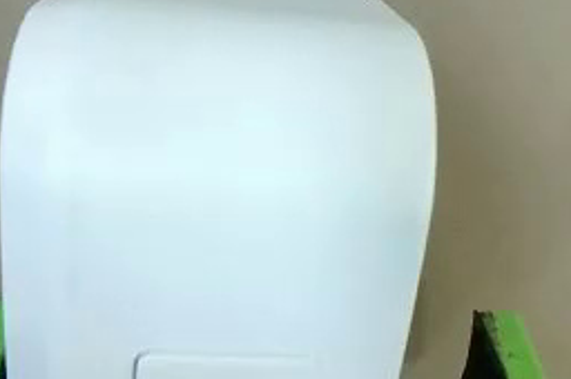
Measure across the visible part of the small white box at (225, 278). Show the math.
Real span ≈ 4.7 cm
Edge pixels: (2, 276), (419, 281)
Apparent span = √((419 − 2)² + (281 − 276)²) = 417 px
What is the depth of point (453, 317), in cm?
16.2
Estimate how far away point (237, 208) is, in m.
0.08
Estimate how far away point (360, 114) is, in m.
0.09
